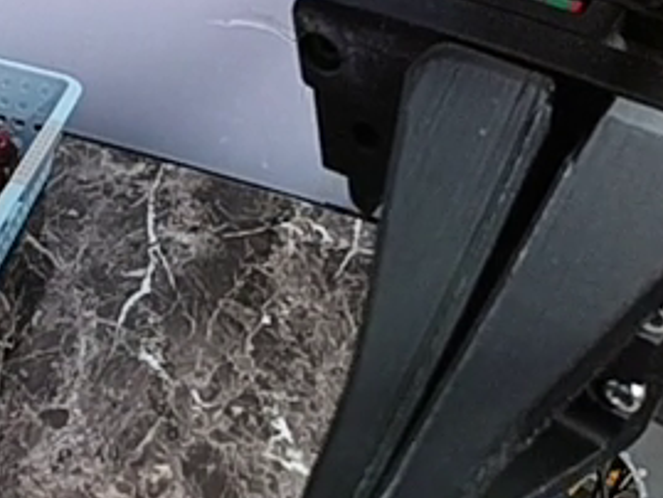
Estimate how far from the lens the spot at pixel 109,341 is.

about 51.0 cm

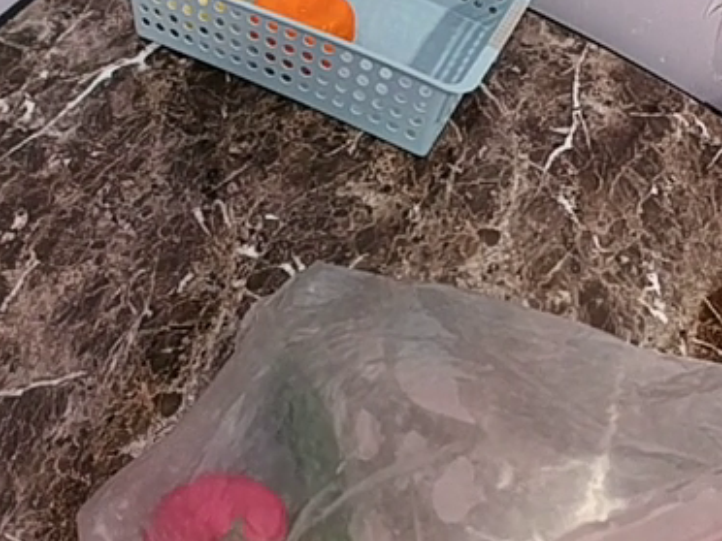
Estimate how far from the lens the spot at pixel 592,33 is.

about 69.0 cm

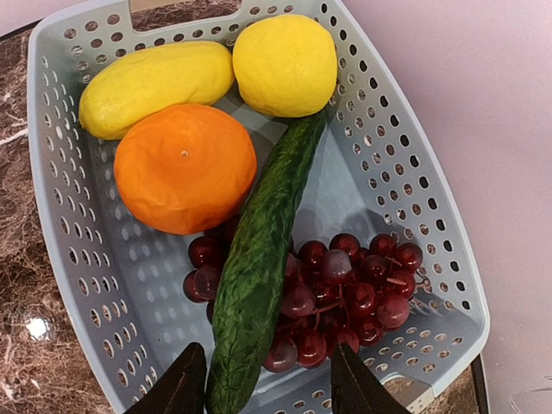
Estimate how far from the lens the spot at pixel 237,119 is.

about 22.1 cm

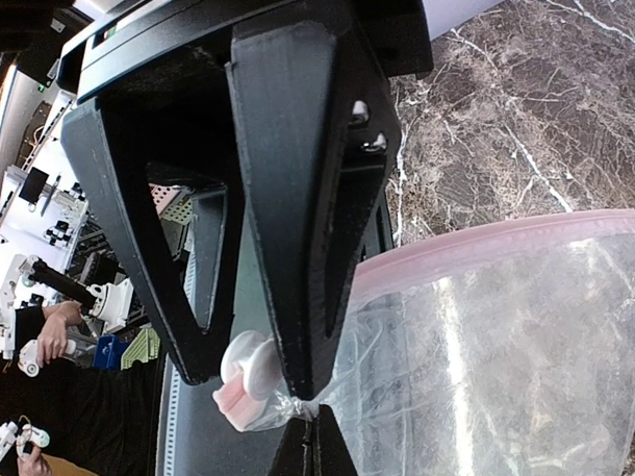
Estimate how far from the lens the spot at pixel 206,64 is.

about 6.6 cm

